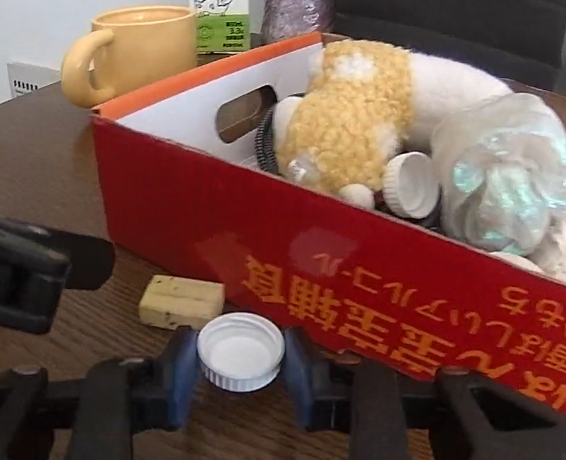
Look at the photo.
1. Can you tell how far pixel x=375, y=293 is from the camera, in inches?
6.4
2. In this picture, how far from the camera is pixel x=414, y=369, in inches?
6.7
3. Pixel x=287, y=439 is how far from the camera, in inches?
6.2
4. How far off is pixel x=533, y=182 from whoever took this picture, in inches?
6.4
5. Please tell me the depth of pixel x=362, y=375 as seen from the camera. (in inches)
3.7
